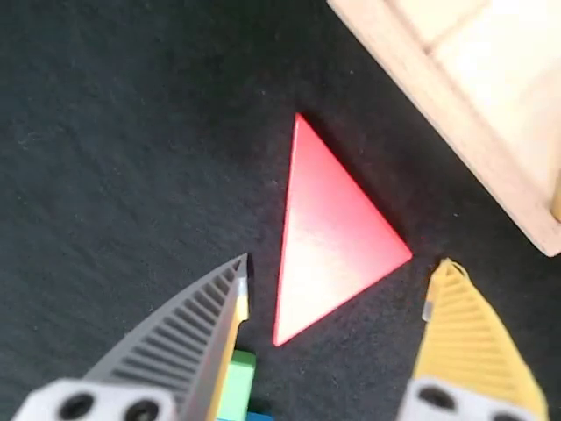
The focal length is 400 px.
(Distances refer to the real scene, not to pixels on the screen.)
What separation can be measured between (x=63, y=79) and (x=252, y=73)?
6.1cm

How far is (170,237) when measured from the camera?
0.504ft

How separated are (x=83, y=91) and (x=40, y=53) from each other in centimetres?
1.7

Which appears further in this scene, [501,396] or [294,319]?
[294,319]

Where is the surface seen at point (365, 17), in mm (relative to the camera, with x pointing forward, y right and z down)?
(116, 27, -54)

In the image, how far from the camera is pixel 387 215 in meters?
0.149

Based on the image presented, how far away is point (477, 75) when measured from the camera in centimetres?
12.3

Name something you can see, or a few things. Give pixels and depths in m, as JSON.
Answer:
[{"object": "red triangle", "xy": [329, 238], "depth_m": 0.146}]

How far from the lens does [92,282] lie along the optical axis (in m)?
0.163

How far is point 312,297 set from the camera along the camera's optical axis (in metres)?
0.156

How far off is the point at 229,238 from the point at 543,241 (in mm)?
115

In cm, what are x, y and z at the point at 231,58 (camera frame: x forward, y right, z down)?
(12.8, -1.2, -4.7)

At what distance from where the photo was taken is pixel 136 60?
127 mm

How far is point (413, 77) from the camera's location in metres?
0.123

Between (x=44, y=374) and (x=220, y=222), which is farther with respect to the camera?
(x=44, y=374)

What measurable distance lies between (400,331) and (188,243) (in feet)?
0.314

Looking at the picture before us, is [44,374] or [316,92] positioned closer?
[316,92]

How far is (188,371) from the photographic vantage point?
82mm
